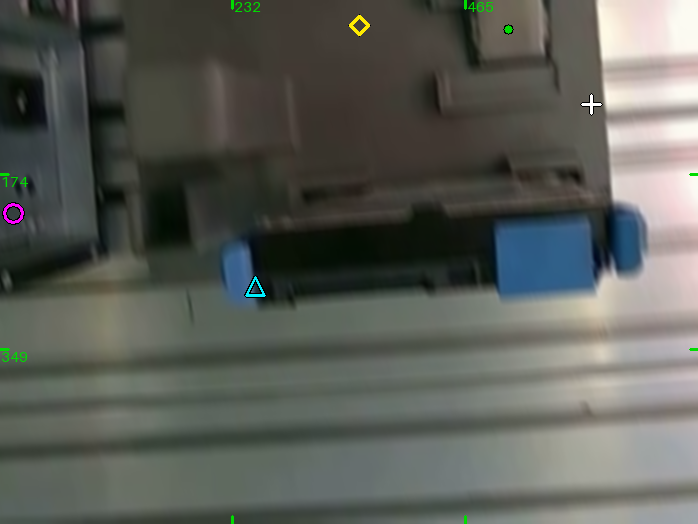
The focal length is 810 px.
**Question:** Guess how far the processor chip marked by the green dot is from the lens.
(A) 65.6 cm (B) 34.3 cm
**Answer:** (B)

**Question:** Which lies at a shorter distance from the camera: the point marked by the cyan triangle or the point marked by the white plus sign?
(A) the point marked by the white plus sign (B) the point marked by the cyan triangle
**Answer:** (B)

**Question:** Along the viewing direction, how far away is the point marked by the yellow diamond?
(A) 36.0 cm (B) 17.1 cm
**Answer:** (A)

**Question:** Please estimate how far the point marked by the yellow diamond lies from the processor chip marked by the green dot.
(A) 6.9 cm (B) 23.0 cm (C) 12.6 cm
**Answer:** (A)

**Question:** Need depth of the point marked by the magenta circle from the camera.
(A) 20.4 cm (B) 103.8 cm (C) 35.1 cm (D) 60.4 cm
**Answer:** (C)

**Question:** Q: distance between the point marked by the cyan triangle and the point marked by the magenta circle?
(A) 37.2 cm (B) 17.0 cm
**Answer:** (B)

